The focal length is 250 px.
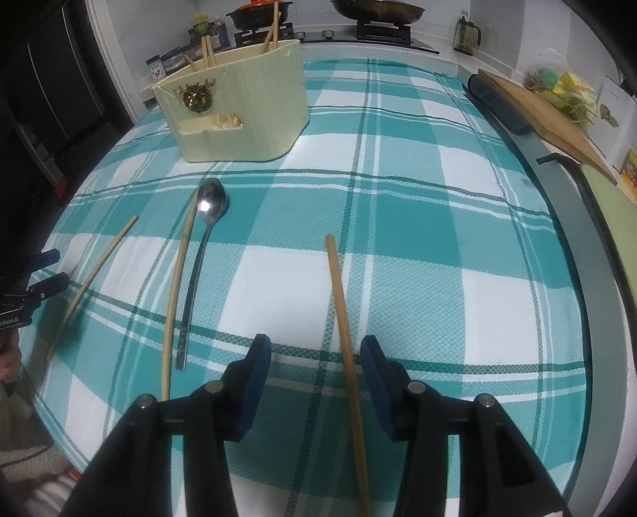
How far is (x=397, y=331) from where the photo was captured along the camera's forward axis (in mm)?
152

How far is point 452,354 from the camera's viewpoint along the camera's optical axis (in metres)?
0.140

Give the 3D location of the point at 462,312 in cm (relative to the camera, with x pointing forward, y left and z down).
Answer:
(15.2, -10.6, 2.7)

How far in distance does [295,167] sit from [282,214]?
68 mm

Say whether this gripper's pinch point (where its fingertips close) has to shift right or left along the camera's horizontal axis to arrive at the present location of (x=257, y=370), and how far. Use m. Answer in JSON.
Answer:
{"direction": "left", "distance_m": 0.025}

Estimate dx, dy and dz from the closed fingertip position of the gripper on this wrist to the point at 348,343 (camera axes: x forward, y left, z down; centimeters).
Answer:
(2.3, -2.1, 0.7)

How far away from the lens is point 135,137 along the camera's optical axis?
1.262 ft

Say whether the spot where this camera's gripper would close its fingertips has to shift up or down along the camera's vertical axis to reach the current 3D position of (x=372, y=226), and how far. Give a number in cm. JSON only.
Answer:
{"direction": "up", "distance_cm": 7.6}

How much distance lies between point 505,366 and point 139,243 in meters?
0.354

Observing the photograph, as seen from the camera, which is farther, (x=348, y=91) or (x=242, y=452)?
(x=348, y=91)

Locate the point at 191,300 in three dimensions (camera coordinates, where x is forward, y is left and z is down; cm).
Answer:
(17.6, 9.7, 2.0)

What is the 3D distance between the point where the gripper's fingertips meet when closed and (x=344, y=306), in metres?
0.043

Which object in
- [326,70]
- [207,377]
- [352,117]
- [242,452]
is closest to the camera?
[242,452]

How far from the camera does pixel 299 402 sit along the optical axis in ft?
0.451

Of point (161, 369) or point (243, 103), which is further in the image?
point (243, 103)

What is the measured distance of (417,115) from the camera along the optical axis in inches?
11.19

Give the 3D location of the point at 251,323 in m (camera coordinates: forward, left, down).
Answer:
(0.165, 0.044, 0.034)

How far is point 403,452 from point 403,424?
0.261ft

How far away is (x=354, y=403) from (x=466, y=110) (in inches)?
19.60

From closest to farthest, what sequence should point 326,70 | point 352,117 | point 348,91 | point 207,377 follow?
1. point 207,377
2. point 352,117
3. point 348,91
4. point 326,70

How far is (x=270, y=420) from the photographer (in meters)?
0.133

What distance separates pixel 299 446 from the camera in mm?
123

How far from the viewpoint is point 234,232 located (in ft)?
0.674

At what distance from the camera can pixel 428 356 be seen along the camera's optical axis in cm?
14.2

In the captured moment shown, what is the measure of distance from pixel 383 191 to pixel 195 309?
19.3 centimetres

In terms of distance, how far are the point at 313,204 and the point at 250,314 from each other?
0.361ft

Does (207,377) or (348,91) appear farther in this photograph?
(348,91)
